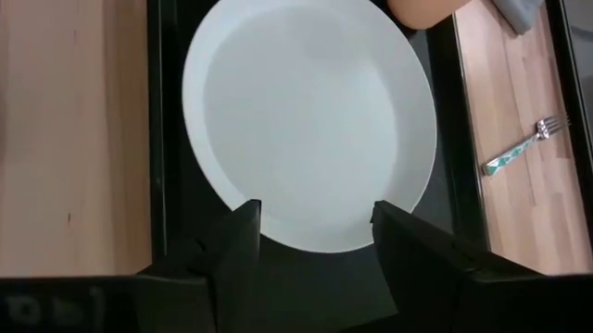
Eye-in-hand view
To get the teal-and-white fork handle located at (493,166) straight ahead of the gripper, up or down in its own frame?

Move the gripper down.

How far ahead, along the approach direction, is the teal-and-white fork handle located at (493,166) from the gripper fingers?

27.2cm ahead.

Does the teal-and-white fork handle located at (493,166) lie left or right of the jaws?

Confirmed: right.

